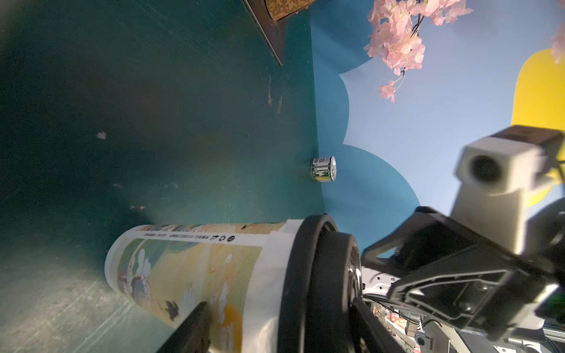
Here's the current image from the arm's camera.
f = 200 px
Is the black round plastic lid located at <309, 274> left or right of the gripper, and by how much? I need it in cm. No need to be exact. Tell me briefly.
About 1 cm right.
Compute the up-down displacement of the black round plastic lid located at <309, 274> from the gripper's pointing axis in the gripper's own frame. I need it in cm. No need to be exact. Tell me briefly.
Target offset 2 cm up.
